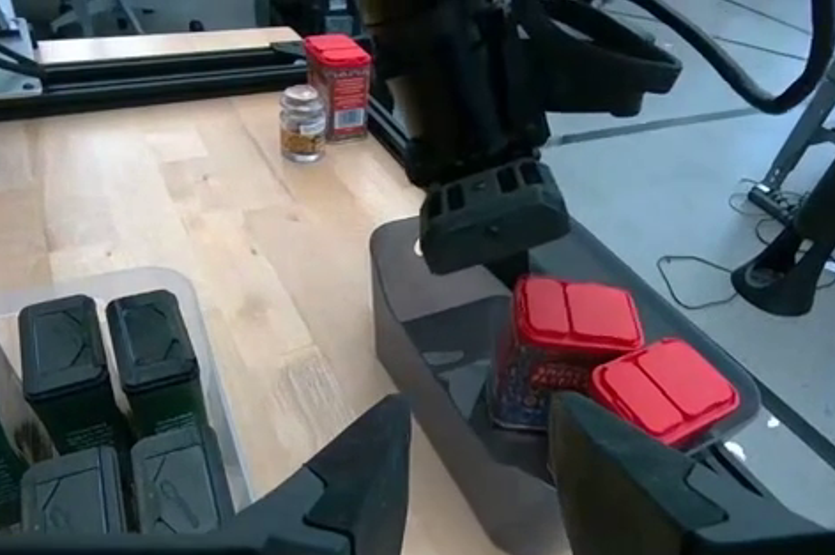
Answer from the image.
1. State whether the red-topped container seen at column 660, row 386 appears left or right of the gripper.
right
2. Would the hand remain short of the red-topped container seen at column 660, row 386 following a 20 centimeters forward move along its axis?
no
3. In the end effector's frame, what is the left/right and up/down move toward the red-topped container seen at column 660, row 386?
10.4 centimeters right / 7.1 centimeters down
